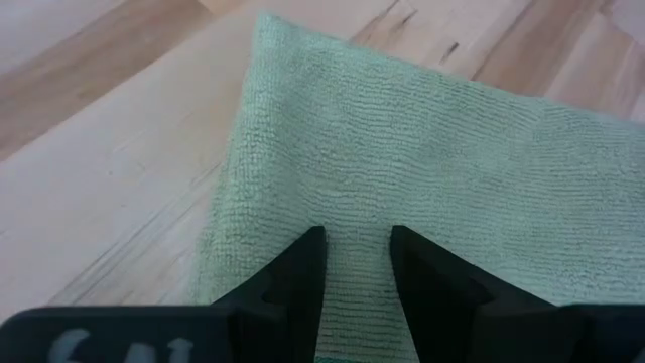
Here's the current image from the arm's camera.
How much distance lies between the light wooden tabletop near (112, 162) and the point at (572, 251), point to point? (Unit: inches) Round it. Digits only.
7

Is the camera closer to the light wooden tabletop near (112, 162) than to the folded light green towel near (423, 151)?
Yep

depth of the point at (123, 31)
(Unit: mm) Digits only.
120

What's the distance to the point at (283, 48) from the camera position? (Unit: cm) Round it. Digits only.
13

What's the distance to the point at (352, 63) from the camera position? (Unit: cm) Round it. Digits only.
13

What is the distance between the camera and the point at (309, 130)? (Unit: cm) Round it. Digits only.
12

